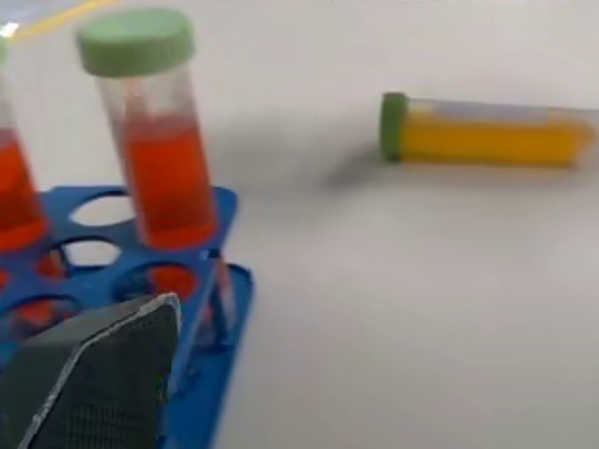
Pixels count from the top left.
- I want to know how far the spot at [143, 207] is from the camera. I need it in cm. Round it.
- Roughly 25 cm.
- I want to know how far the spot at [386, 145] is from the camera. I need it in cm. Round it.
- Roughly 39 cm.
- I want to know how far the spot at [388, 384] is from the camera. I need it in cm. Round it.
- Roughly 25 cm.
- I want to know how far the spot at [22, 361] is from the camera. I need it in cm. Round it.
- Roughly 8 cm.
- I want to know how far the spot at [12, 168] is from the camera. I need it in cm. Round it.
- Roughly 26 cm.
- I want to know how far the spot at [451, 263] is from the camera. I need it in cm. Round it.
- Roughly 31 cm.
